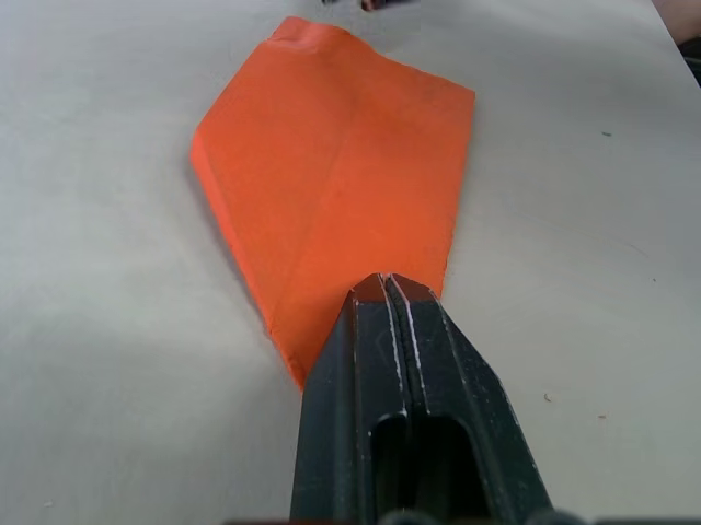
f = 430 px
Input: what depth is point (352, 251) at
A. 19.6 cm
B. 10.5 cm
Output: B. 10.5 cm
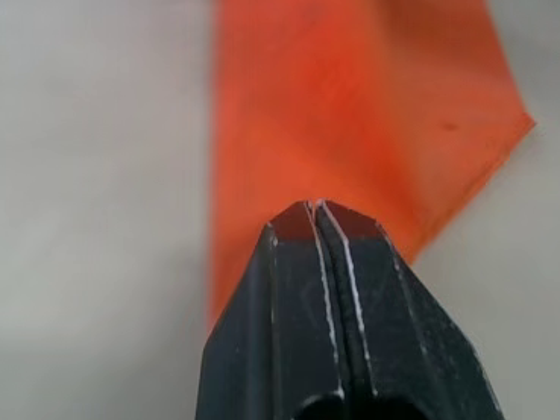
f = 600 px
Input: what depth is point (164, 228) at
A. 7.8 cm
B. 11.0 cm
Output: B. 11.0 cm
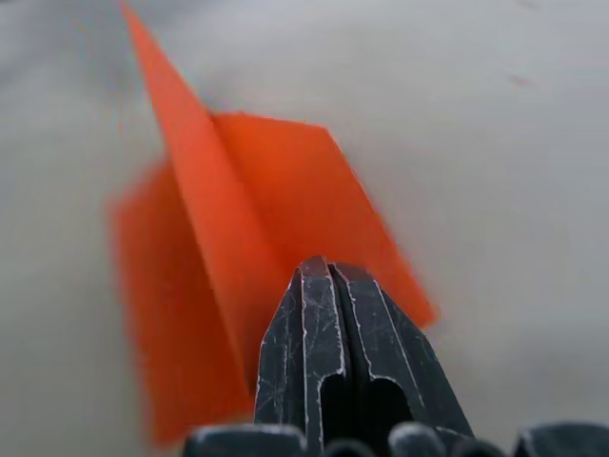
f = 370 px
Input: what depth is point (304, 209) at
A. 19.1 cm
B. 12.3 cm
Output: B. 12.3 cm
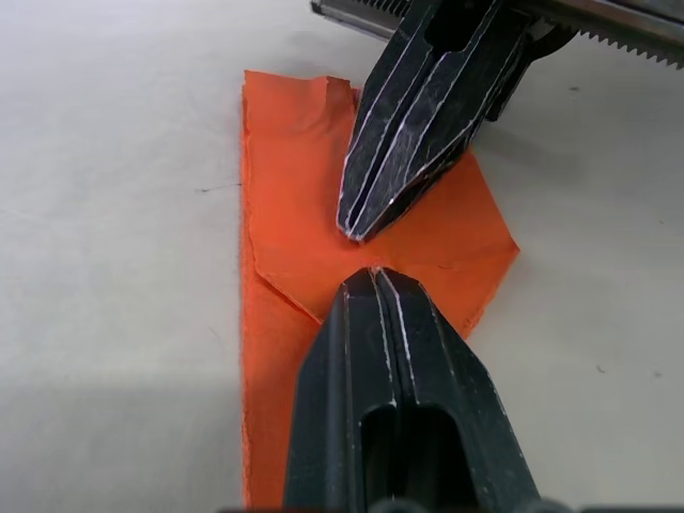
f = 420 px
Input: what depth is point (585, 395) at
A. 4.8 cm
B. 9.0 cm
C. 2.6 cm
Output: B. 9.0 cm
